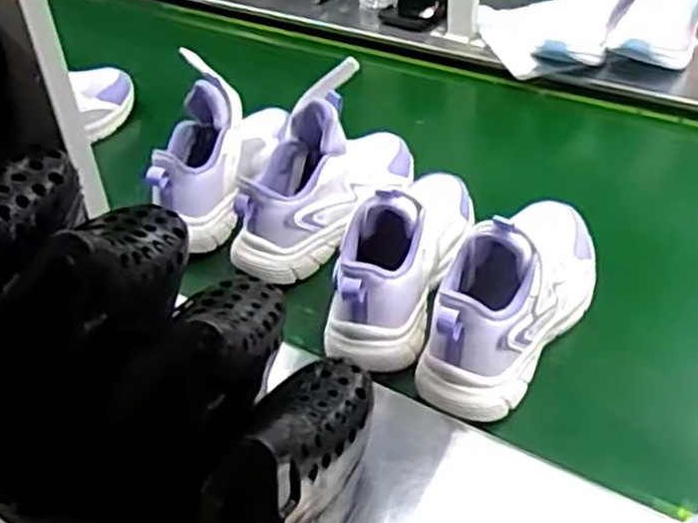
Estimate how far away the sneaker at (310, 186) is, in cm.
77.8
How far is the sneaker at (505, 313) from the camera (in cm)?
65.1
